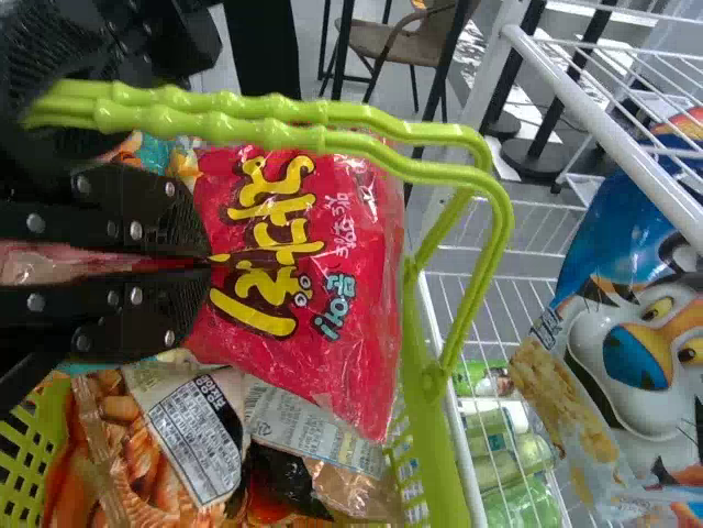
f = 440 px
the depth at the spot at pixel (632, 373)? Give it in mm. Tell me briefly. 321 mm or so.
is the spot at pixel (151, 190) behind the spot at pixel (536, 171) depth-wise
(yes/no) no
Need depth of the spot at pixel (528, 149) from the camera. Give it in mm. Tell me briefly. I'd say 2264 mm.
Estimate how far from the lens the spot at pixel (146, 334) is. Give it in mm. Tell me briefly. Approximately 131 mm.
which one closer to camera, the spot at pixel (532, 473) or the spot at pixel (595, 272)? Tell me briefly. Looks like the spot at pixel (595, 272).
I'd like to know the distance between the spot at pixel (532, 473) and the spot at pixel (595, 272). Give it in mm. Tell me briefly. 363 mm
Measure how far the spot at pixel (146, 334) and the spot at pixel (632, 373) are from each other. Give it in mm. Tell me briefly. About 336 mm.
